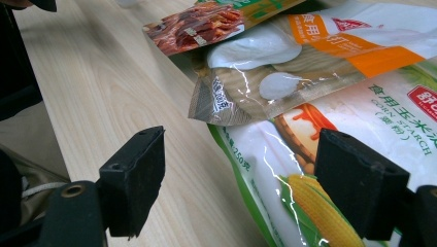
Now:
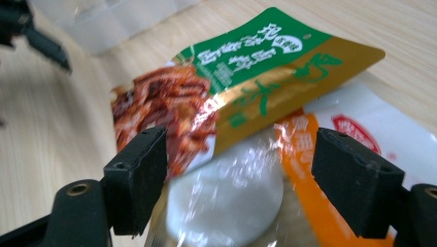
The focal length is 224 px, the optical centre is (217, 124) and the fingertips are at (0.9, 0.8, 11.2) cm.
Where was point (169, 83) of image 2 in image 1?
[197, 11]
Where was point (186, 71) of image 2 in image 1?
[209, 4]
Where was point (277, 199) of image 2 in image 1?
[293, 54]
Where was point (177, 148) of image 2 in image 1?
[213, 34]
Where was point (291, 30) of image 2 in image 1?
out of view
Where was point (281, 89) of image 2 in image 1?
out of view
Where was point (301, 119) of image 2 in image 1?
[309, 15]
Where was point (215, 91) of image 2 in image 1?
[238, 6]
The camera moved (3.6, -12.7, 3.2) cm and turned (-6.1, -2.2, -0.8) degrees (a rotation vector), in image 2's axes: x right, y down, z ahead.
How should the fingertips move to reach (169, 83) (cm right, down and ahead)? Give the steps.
Match in image 1: (197, 11)
Lens distortion: small
Corrected for the turn = (197, 11) rotated by (6.1, 2.2, 0.8) degrees = (207, -21)
Parallax in y = -21 - 83 = -104 px
Pixels from centre = -21 - 124 = -145 px
Depth = (focal length · move down - pixels from centre · move ahead) / parallax = (224 · (-12.7) - (-145) · 3.2) / (-104) = (-2844.8 - (-464)) / (-104) = -2380.8 / (-104) = 22.9 cm
Right of the camera = (x - centre x) · depth / focal length = (169 - 217) · 22.9 / 224 = -4.9 cm
Down from the camera = (y - centre y) · depth / focal length = (83 - 124) · 22.9 / 224 = -4.2 cm
From the fingertips = (right, down, depth) - fingertips = (-4.9, -4.2, 22.9) - (0.9, 0.8, 11.2) = (-5.8, -5.0, 11.7) cm
Between the fingers? no
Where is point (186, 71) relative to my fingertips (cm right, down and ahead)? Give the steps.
Match in image 1: (209, 4)
Lens distortion: small
Corrected for the turn = (209, 4) rotated by (6.1, 2.2, 0.8) degrees = (219, -29)
Parallax in y = -29 - 71 = -100 px
Pixels from centre = -29 - 124 = -153 px
Depth = (focal length · move down - pixels from centre · move ahead) / parallax = (224 · (-12.7) - (-153) · 3.2) / (-100) = (-2844.8 - (-489.6)) / (-100) = -2355.2 / (-100) = 23.6 cm
Right of the camera = (x - centre x) · depth / focal length = (186 - 217) · 23.6 / 224 = -3.3 cm
Down from the camera = (y - centre y) · depth / focal length = (71 - 124) · 23.6 / 224 = -5.6 cm
From the fingertips = (right, down, depth) - fingertips = (-3.3, -5.6, 23.6) - (0.9, 0.8, 11.2) = (-4.2, -6.4, 12.4) cm
Between the fingers? no
